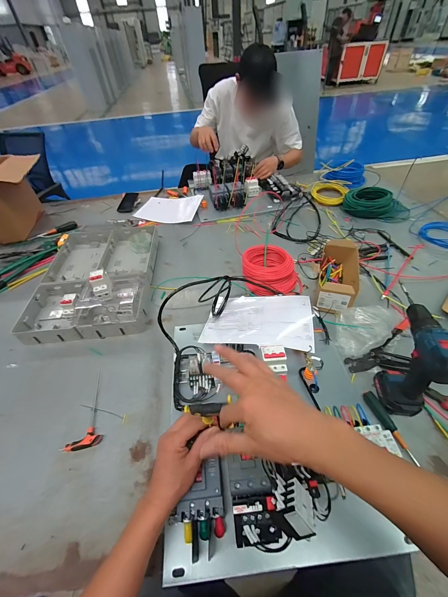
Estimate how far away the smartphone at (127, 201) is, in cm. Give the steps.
Edge pixels: (134, 192), (122, 213)
Physical size parallel to the image plane ~ 12.4 cm
Size in pixels = sqrt((134 - 122)**2 + (213 - 192)**2) = 24 px
Focal length ~ 260 px
Depth = focal length * physical size / size in pixels = 260 * 12.4 / 24 = 134.3 cm
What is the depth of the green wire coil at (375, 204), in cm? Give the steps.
Edge pixels: (342, 202), (409, 210)
Physical size parallel to the image plane ~ 29.1 cm
Size in pixels = sqrt((409 - 342)**2 + (210 - 202)**2) = 67 px
Depth = focal length * physical size / size in pixels = 260 * 29.1 / 67 = 112.9 cm
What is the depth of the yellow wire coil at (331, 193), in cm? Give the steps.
Edge pixels: (310, 192), (347, 192)
Physical size parallel to the image plane ~ 18.1 cm
Size in pixels = 347 - 310 = 37 px
Depth = focal length * physical size / size in pixels = 260 * 18.1 / 37 = 127.2 cm
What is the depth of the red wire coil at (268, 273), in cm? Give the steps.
Edge pixels: (242, 274), (297, 274)
Physical size parallel to the image plane ~ 18.5 cm
Size in pixels = 297 - 242 = 55 px
Depth = focal length * physical size / size in pixels = 260 * 18.5 / 55 = 87.5 cm
